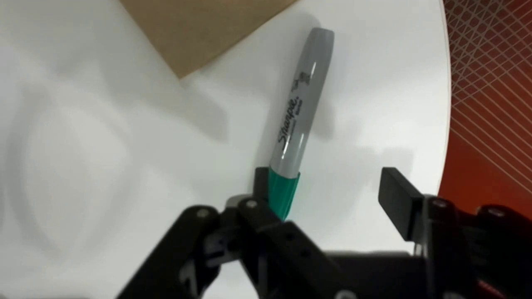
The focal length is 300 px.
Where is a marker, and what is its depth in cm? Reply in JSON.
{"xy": [314, 59], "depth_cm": 18.1}
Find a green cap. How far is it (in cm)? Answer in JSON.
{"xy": [281, 185], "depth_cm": 20.4}
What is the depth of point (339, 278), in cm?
7.5
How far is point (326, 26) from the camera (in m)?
0.181
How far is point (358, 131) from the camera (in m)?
0.213
